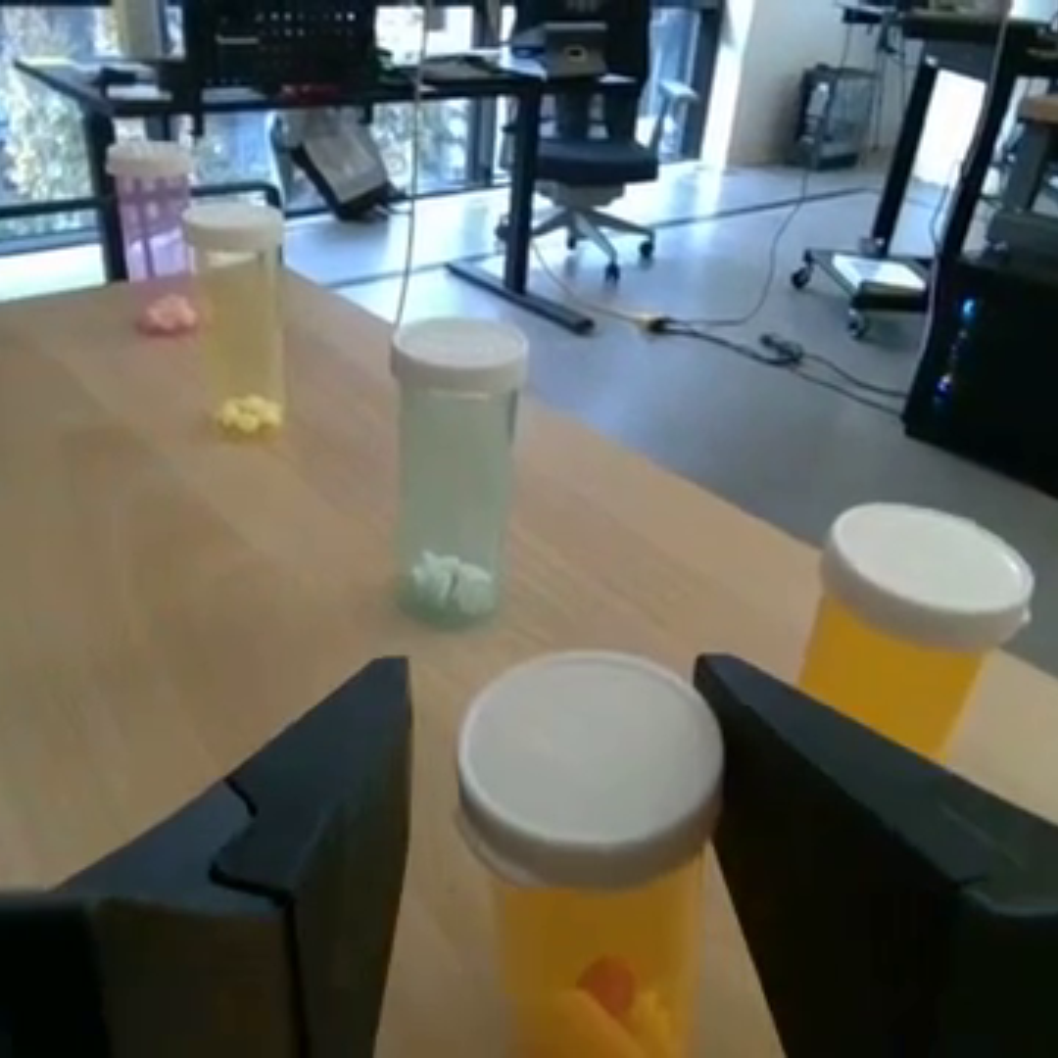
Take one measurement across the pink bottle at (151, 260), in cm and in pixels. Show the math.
Actual size: about 6.3 cm
Endpoints: (149, 141), (153, 332)
Size in pixels = sqrt((153 - 149)^2 + (332 - 141)^2) = 191 px
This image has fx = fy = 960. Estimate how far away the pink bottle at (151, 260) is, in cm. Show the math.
Depth = focal length * actual size / size in pixels = 960 * 6.3 / 191 = 31.7 cm
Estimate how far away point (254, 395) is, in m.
0.27
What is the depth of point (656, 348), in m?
2.99
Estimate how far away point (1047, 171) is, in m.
2.69
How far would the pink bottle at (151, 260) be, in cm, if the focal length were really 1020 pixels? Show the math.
Depth = focal length * actual size / size in pixels = 1020 * 6.3 / 191 = 33.6 cm
